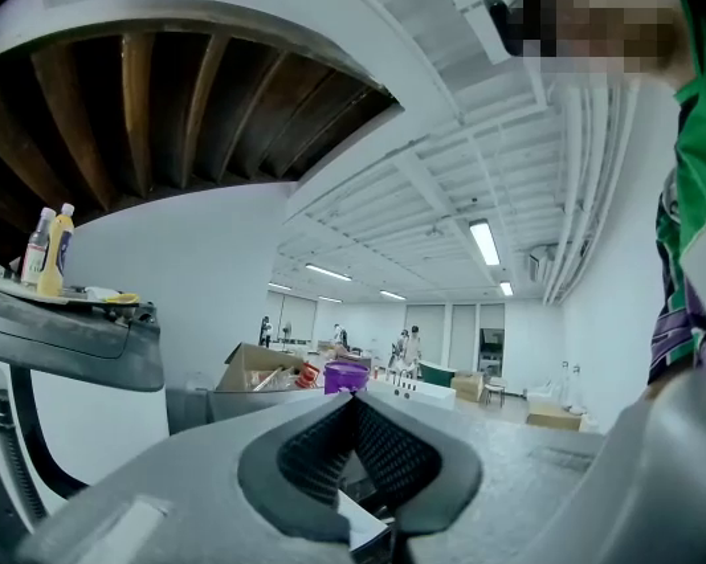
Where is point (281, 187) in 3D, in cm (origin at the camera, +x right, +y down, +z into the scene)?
(-69.6, -93.0, 181.1)

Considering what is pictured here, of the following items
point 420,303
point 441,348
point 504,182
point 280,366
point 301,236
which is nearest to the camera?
point 280,366

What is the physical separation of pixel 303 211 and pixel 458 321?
4.572 meters

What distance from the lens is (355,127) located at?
1.308 meters

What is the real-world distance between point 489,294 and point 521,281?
2.702 ft

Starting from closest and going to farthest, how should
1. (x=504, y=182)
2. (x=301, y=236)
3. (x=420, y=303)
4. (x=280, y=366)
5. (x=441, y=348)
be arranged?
(x=280, y=366), (x=504, y=182), (x=301, y=236), (x=441, y=348), (x=420, y=303)

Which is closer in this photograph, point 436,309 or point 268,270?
point 268,270

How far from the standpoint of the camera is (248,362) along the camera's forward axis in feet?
3.884

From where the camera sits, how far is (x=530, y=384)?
346.1 centimetres

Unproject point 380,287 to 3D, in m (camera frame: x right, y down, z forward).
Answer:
(0.679, 0.143, 4.844)

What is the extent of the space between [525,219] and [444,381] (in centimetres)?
413.5

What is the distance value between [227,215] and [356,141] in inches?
44.91

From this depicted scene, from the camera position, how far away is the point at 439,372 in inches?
177.51

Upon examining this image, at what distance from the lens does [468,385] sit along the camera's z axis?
368.9 centimetres

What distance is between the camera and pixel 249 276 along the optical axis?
5.210 ft

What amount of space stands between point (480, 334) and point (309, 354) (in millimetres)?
4399

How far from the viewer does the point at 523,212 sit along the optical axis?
181.4cm

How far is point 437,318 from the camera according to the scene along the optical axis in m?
4.911

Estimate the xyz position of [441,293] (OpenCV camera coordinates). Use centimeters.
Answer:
(215.7, 26.1, 460.7)

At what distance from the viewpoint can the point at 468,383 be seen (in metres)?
3.712

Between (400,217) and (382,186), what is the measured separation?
24.41 inches

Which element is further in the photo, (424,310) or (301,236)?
(424,310)

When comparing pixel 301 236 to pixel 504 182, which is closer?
pixel 504 182
